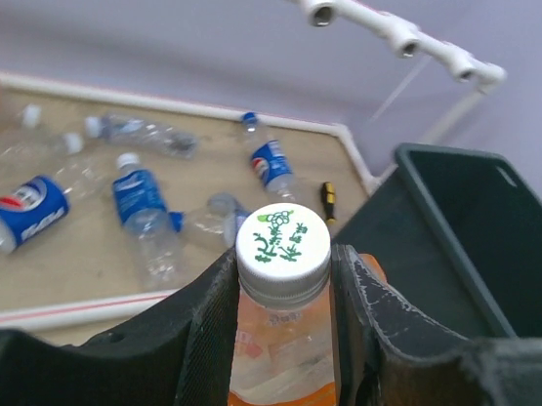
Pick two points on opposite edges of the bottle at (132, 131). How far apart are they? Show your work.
True span ≈ 17.6 cm
Edges: (85, 122), (196, 145)
Span in pixels = √((196 − 85)² + (145 − 122)²) = 113 px
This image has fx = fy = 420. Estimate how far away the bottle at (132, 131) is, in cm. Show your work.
Distance from the camera = focal length × true span ÷ span in pixels = 420 × 17.6 ÷ 113 = 65.4 cm
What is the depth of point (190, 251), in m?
0.633
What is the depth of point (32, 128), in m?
0.588
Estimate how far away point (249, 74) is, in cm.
82.8
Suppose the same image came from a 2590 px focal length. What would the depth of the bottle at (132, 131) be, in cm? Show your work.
Distance from the camera = focal length × true span ÷ span in pixels = 2590 × 17.6 ÷ 113 = 403.4 cm
